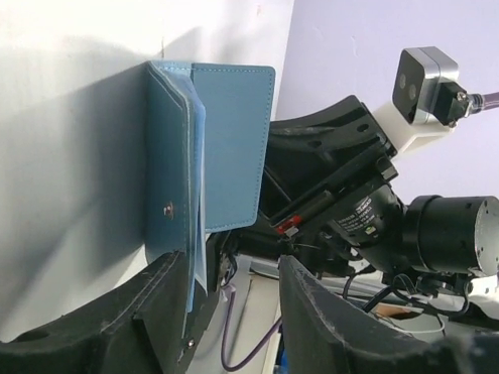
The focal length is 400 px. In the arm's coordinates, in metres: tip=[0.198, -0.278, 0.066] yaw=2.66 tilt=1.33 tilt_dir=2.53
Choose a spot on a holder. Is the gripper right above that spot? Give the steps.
Holder: pixel (219, 141)
Where the gripper would land: (79, 223)
Gap right in the picture ~ 0.077 m
Gap up in the picture ~ -0.025 m (measured in the arm's xy plane; from this camera angle, the point appears above the landing spot)
Picture right, in the arm's axes = (cos(yaw), sin(yaw)) = (cos(2.66), sin(2.66)) = (-0.886, 0.463)
Picture up, in the arm's axes = (-sin(yaw), cos(yaw)) = (-0.463, -0.886)
Move = gap right * picture right + gap up * picture up = 0.077 * (-0.886, 0.463) + (-0.025) * (-0.463, -0.886) = (-0.057, 0.058) m
New position = tip + move = (0.198, -0.278) + (-0.057, 0.058) = (0.141, -0.220) m
Length of the move = sqrt((-0.057)**2 + 0.058**2) = 0.081 m
Lined up (within 0.02 m)? 0.081 >= 0.02, so no
